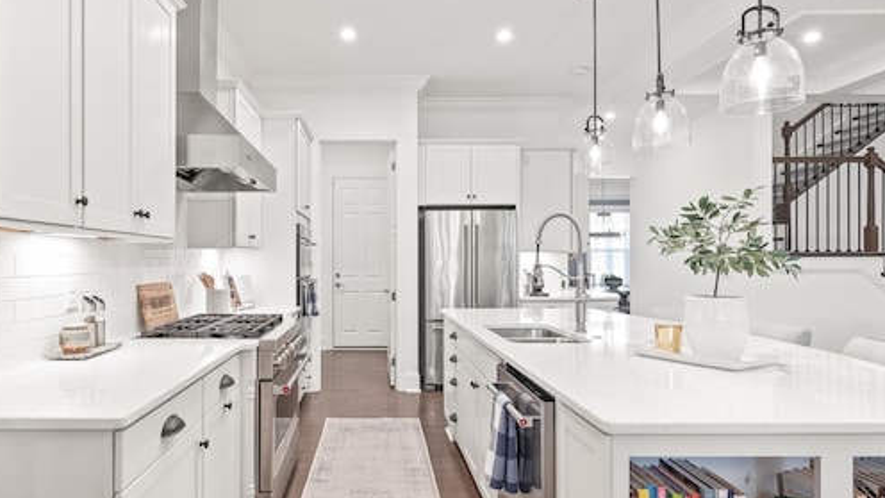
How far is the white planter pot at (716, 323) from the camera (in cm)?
190.7
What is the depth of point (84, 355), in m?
2.105
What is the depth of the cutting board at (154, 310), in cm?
300.4
